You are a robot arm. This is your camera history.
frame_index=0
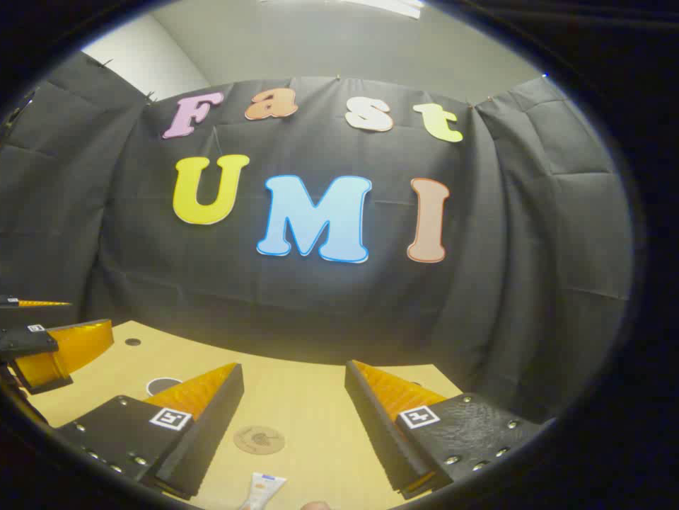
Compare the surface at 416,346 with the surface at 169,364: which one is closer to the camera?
the surface at 169,364

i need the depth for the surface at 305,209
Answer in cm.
71.4 cm

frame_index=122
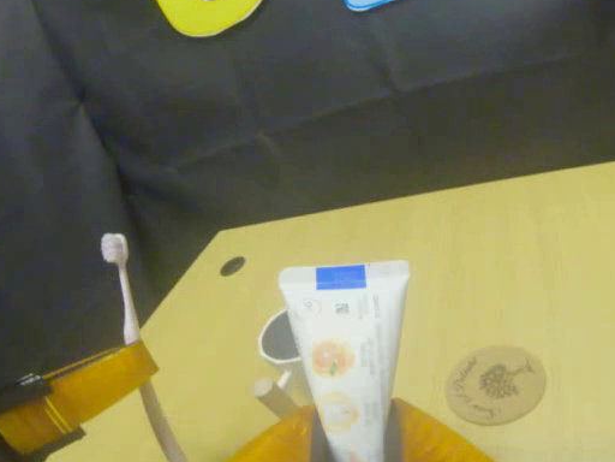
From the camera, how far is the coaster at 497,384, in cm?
26.6 cm

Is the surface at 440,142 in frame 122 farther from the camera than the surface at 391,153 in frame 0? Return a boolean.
false

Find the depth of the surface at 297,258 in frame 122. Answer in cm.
61.7 cm

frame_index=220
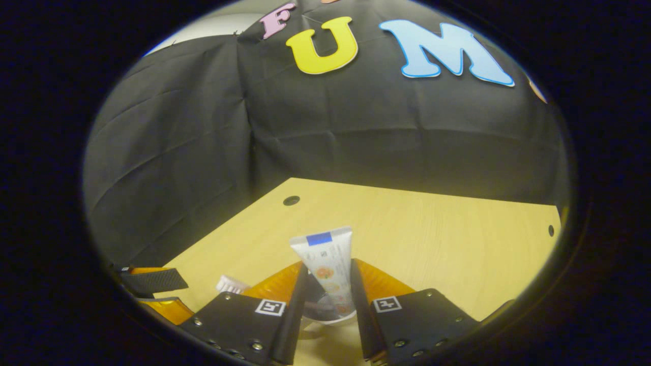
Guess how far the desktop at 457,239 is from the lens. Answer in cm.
21.2 cm

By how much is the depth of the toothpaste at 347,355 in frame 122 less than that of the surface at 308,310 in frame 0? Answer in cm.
57.4 cm

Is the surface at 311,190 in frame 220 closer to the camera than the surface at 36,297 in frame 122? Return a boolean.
true

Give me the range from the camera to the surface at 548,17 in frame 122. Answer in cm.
39.7 cm

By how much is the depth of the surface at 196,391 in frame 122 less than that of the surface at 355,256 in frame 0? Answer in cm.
26.1 cm

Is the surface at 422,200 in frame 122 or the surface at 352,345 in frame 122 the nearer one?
the surface at 352,345 in frame 122

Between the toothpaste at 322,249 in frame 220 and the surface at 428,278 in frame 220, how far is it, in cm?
19.6 cm

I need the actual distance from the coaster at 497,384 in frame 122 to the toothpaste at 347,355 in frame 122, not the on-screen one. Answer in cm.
24.0 cm

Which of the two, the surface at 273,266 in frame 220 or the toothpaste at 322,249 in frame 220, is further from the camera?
the surface at 273,266 in frame 220

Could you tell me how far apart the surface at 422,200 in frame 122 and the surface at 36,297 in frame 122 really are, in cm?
99.5 cm

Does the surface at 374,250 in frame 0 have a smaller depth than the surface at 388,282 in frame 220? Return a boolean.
false

